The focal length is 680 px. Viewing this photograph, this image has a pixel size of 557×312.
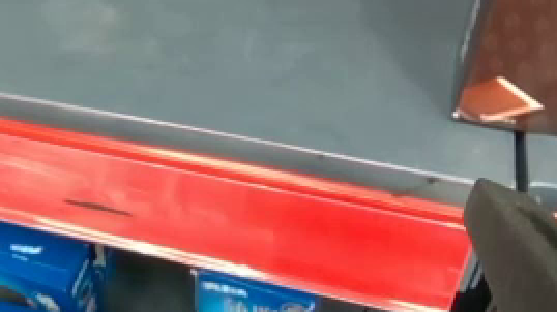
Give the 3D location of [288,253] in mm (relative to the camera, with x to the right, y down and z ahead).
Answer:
(3, 33, 233)

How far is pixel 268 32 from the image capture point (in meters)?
0.28

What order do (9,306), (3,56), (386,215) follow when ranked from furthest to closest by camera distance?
(9,306) > (3,56) > (386,215)

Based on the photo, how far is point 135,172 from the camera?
0.23 meters

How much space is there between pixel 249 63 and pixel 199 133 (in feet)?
0.14

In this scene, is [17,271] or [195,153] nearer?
[195,153]

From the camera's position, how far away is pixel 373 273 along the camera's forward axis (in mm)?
230

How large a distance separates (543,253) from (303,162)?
130mm

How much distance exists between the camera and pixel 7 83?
0.25 metres

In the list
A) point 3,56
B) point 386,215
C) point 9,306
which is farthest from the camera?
point 9,306

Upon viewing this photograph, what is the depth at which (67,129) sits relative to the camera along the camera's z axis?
238 mm

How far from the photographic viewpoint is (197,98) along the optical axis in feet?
0.81

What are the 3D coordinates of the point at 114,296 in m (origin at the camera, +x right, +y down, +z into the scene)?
(-0.158, 0.136, 0.634)

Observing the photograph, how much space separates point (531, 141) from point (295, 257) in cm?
8.4

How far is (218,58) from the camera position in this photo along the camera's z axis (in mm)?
265

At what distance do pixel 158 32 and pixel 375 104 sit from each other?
0.09 meters

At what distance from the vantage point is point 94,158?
0.23 meters

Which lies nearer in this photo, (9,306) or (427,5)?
(427,5)

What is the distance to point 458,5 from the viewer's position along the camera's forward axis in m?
0.30

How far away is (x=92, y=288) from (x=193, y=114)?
35.7cm

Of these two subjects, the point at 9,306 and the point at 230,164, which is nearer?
the point at 230,164

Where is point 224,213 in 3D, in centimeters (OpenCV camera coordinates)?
(-1.9, 2.0, 23.1)

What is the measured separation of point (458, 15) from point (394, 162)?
0.10 meters
